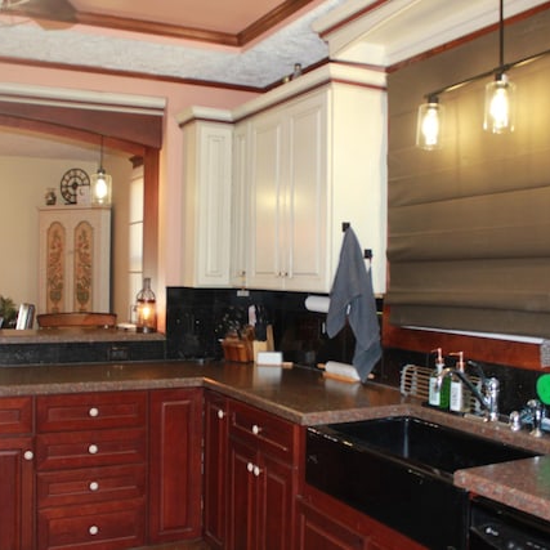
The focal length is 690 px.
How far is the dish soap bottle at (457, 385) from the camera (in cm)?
259.4
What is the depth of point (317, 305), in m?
3.506
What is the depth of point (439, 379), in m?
2.699
